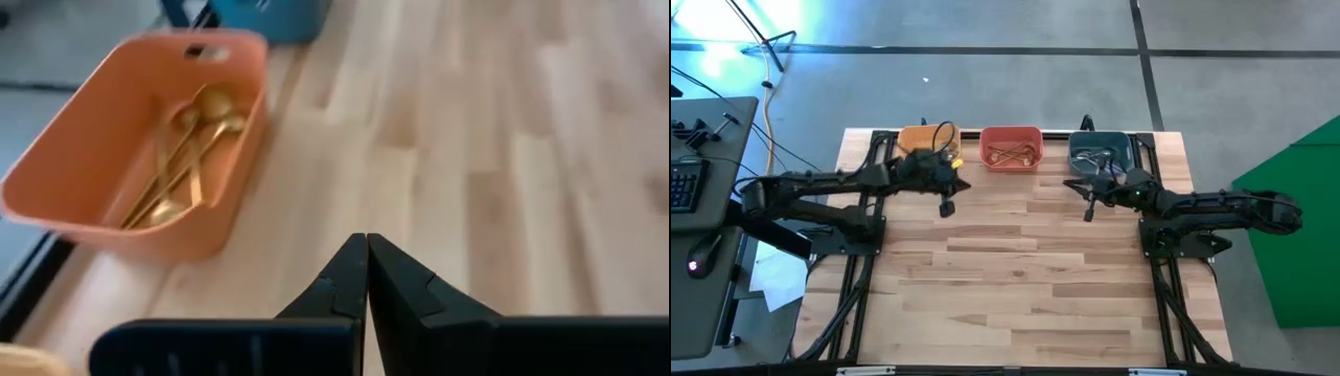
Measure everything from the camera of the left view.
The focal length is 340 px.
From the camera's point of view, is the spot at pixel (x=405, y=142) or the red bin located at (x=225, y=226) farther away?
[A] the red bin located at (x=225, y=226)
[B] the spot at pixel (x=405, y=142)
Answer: [B] the spot at pixel (x=405, y=142)
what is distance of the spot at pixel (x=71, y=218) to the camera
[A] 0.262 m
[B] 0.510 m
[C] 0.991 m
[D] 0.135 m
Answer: [A] 0.262 m
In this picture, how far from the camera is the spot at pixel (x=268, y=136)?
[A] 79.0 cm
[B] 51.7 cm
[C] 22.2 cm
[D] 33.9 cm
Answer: [D] 33.9 cm
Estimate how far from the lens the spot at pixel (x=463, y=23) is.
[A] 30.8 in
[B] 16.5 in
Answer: [B] 16.5 in
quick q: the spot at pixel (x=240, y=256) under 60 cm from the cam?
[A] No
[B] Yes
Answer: [B] Yes
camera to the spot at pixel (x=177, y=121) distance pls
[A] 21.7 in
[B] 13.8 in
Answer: [B] 13.8 in
